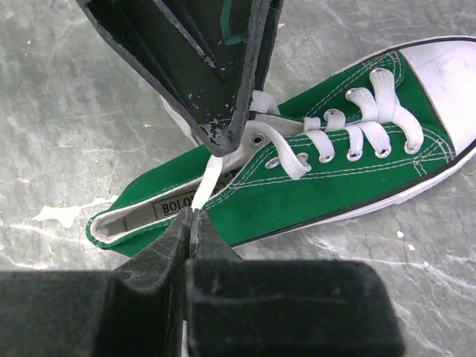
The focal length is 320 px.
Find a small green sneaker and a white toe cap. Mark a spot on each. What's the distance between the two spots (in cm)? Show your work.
Small green sneaker: at (410, 108), depth ≈ 18.3 cm
White toe cap: at (460, 67), depth ≈ 18.1 cm
Difference in the image plane ≈ 3.6 cm
Depth difference = 18.3 − 18.1 = 0.2 cm
Distance = √(difference in the image plane² + depth difference²) = √(3.6² + 0.2²) = 3.6 cm
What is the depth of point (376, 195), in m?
0.194
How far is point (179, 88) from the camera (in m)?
0.130
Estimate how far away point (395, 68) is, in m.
0.185
